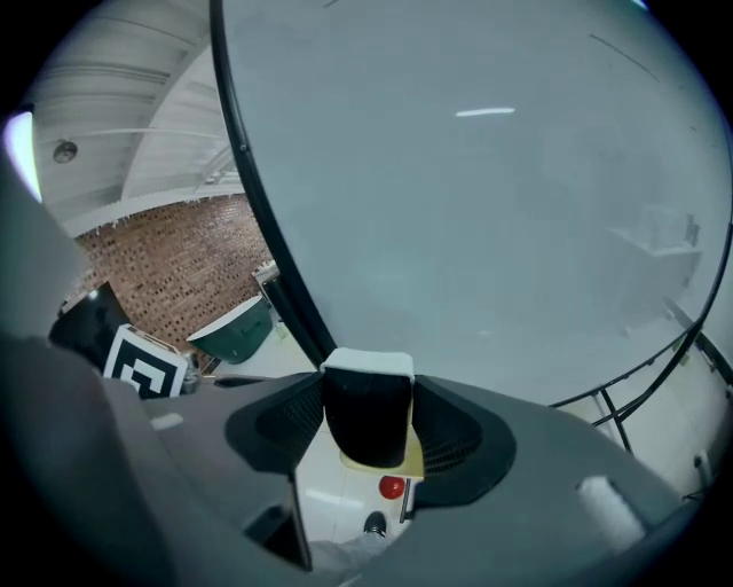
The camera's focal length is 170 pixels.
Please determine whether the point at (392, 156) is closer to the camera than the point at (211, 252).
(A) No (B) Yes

B

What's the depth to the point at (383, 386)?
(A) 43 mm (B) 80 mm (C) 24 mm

B

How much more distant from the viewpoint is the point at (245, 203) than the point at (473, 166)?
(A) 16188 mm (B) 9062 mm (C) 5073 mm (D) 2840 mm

D

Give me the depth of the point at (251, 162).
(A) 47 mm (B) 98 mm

B

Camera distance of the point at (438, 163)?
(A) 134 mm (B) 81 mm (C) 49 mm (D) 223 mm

B

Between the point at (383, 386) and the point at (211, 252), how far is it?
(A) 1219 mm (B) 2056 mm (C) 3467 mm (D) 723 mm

C

